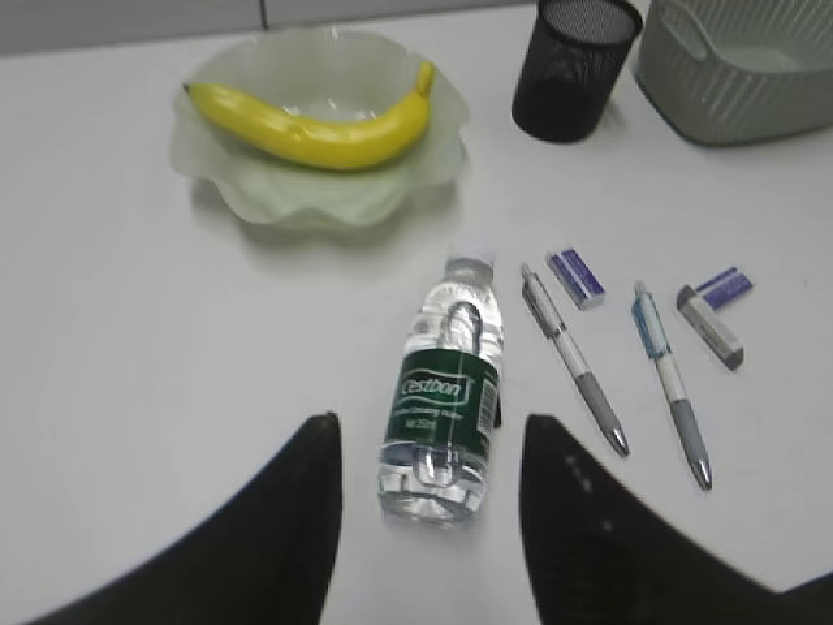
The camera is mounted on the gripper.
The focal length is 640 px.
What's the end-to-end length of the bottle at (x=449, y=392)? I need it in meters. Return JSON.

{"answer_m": 0.164}

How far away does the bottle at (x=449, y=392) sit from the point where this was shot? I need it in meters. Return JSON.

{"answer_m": 0.346}

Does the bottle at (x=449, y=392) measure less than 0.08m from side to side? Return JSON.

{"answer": true}

